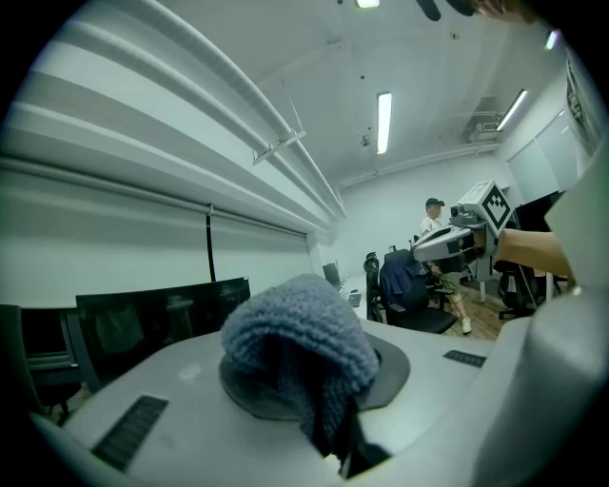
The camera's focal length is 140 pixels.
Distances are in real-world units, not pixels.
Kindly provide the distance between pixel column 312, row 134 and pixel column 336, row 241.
215 cm
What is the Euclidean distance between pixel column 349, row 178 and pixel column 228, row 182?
274 cm
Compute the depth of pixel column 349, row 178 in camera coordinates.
300 cm
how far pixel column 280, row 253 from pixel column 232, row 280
114 cm
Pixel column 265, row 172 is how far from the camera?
123 cm
